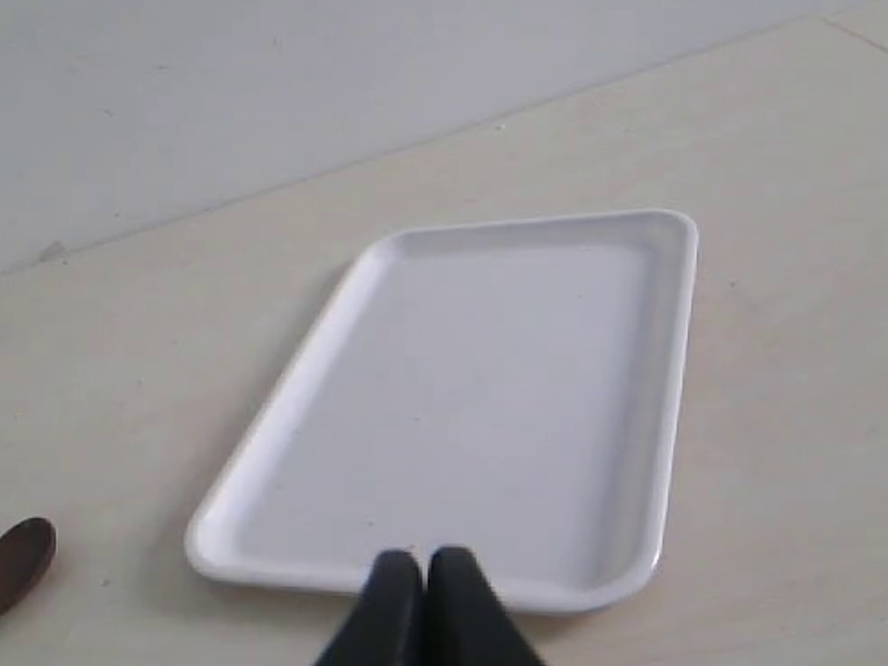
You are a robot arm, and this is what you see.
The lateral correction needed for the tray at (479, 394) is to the right.
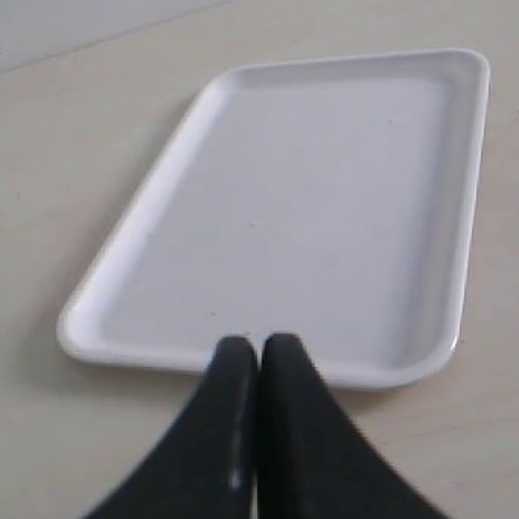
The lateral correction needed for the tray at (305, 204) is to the right.
